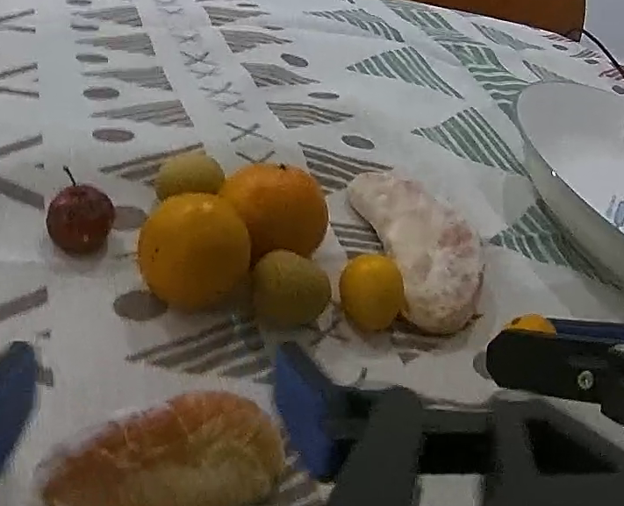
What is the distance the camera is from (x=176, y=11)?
42.0 centimetres

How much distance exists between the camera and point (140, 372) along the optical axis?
0.643 ft

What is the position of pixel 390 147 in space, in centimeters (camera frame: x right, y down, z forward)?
(4.2, -5.4, 33.8)

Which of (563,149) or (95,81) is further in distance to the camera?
(563,149)

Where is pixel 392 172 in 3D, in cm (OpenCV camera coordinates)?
(4.0, -3.9, 31.8)

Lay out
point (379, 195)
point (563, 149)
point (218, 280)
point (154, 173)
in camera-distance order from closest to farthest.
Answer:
point (218, 280), point (154, 173), point (379, 195), point (563, 149)

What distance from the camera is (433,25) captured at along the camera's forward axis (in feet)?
1.76

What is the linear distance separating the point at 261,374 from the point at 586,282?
174mm

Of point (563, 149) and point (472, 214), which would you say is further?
point (563, 149)

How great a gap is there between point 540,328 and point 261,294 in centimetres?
9.4

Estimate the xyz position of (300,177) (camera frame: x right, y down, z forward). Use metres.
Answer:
(-0.004, -0.028, 0.242)

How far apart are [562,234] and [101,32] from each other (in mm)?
291

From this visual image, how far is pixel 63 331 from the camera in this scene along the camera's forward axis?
199 mm

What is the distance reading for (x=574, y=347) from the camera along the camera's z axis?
6.98 inches

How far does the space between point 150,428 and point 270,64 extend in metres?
0.27

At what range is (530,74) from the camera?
0.50 m

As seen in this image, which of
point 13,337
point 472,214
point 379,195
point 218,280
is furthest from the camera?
point 472,214

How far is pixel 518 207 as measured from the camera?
32.9 centimetres

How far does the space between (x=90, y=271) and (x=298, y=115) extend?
156 millimetres

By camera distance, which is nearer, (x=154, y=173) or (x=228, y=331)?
(x=228, y=331)

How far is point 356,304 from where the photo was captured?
23.2 cm

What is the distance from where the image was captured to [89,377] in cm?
18.8

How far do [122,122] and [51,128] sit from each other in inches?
1.34
